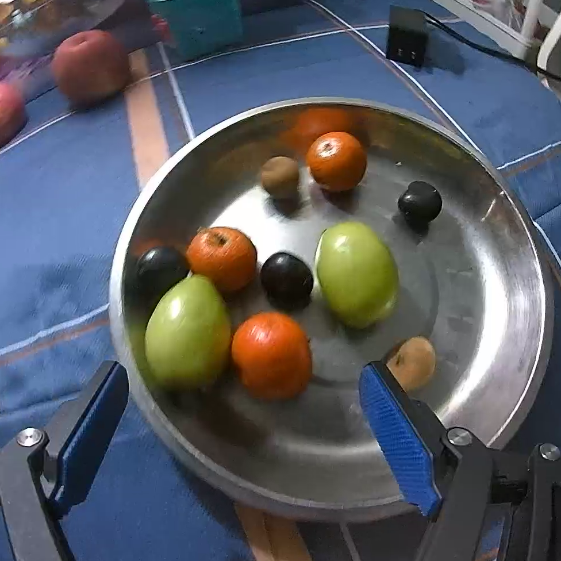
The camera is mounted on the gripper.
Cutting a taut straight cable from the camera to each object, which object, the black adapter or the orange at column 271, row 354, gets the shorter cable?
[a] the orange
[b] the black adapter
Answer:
a
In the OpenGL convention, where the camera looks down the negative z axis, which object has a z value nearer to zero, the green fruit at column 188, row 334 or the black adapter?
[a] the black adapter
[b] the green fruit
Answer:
b
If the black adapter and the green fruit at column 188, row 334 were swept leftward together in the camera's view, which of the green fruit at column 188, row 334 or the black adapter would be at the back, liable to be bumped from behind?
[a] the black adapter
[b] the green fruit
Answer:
a
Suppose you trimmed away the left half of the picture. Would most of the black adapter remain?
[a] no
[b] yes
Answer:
b
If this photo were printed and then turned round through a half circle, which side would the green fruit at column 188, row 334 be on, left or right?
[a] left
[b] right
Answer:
b
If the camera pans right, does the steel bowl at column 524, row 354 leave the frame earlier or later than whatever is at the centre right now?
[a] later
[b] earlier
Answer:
a
